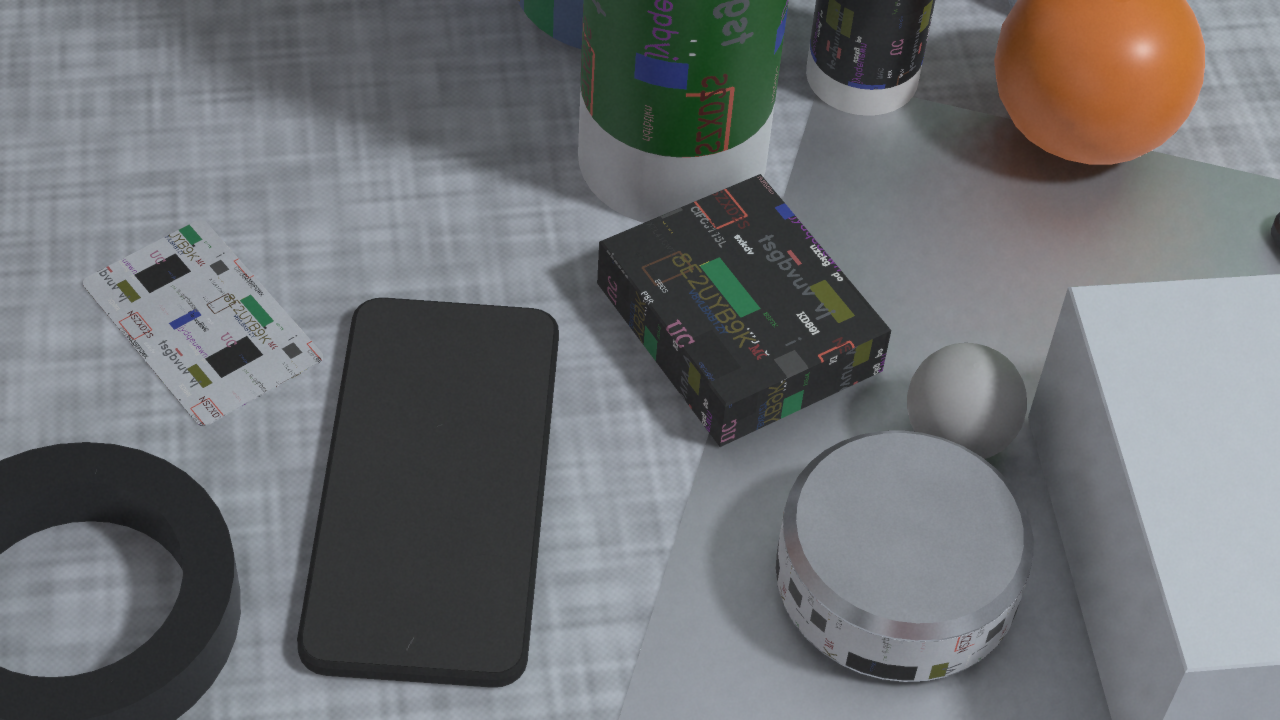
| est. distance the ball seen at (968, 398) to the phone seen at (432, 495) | 0.191 metres |
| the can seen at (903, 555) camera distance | 0.749 metres |
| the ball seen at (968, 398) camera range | 0.786 metres |
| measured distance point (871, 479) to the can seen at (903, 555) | 0.032 metres |
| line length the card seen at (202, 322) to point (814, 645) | 0.261 metres |
